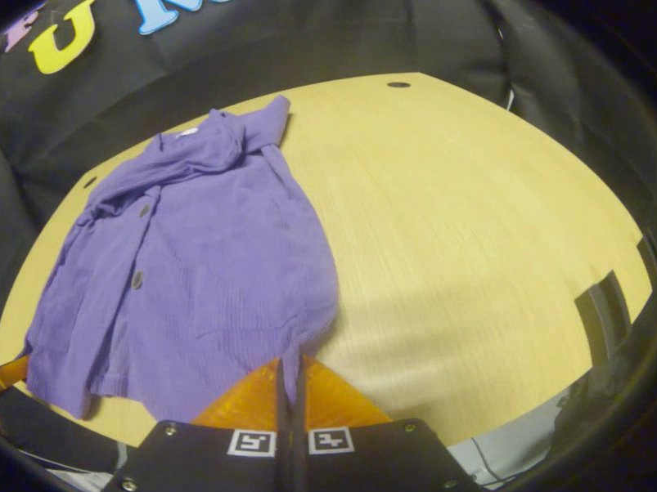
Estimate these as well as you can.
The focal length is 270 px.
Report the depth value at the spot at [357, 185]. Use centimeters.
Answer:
Depth: 24.6cm.
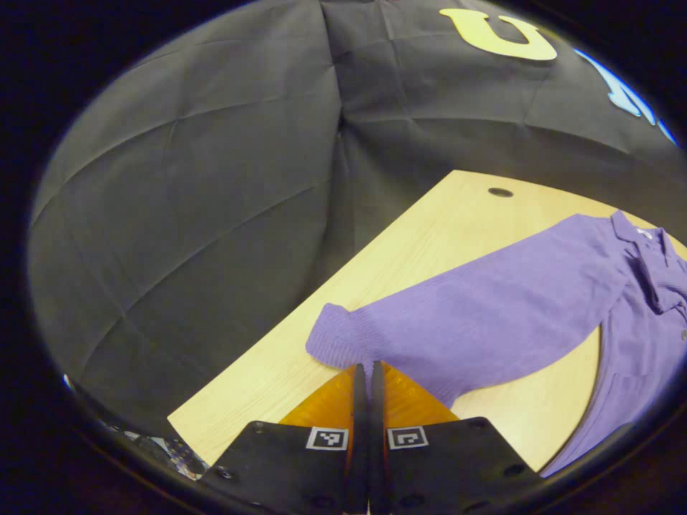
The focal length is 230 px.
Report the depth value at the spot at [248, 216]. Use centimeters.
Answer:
Depth: 63.0cm.
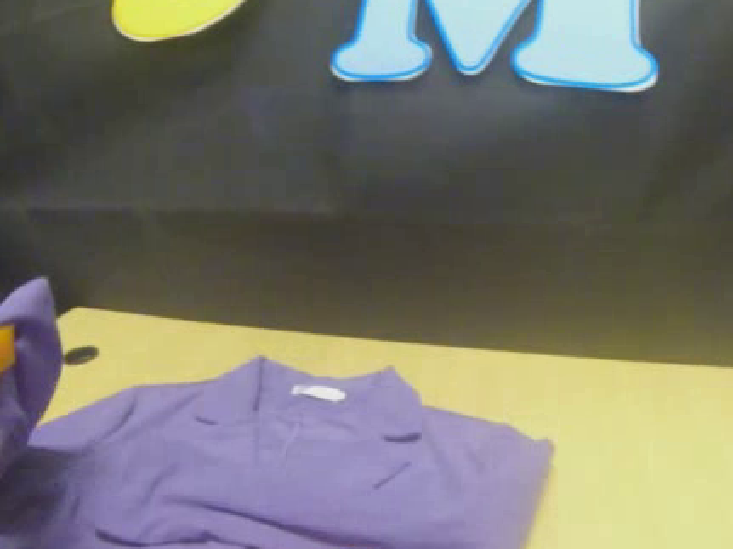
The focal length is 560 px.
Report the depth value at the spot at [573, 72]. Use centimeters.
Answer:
Depth: 50.1cm.
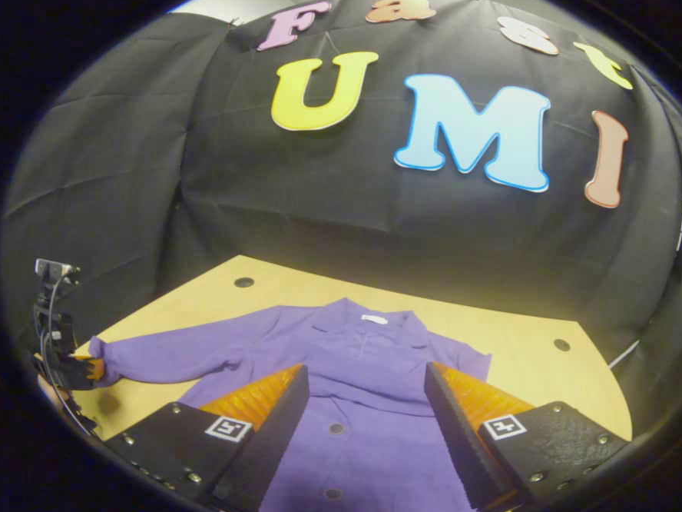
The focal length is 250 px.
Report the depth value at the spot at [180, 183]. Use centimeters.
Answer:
Depth: 80.5cm.
